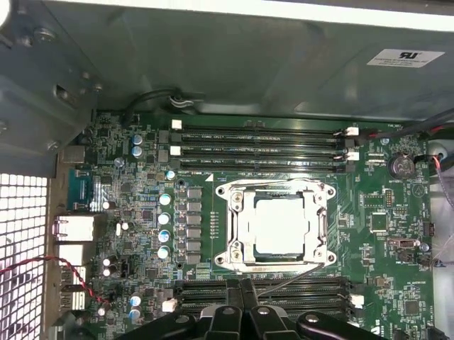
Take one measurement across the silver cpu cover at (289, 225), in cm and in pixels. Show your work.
Real span ≈ 8.3 cm
Endpoints: (227, 226), (326, 225)
Span in pixels = √((326 − 227)² + (226 − 225)²) = 99 px
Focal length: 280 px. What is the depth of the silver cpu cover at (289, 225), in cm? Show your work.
Depth = focal length × real span / span in pixels = 280 × 8.3 / 99 = 23.5 cm
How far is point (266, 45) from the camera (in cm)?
13.2
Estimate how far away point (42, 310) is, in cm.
17.6
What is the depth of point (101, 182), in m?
0.220
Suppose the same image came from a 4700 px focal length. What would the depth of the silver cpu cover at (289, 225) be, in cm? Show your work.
Depth = focal length × real span / span in pixels = 4700 × 8.3 / 99 = 394.0 cm
